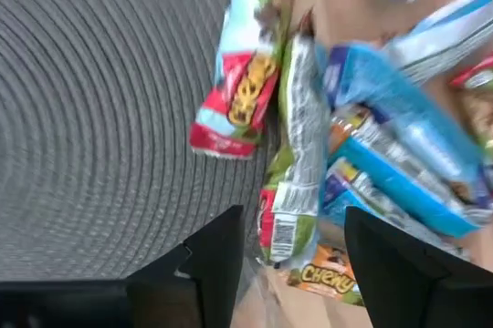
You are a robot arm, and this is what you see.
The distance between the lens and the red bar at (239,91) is 131 mm.
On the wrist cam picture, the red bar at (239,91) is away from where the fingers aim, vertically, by 42 mm up.
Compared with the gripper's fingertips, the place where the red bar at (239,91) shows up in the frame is higher.
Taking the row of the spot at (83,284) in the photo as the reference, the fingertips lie above it.
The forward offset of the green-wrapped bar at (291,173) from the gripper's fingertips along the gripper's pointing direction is 30 mm.
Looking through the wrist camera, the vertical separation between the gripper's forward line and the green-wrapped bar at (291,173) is 6 mm up.
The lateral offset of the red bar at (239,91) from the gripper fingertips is 23 mm left.
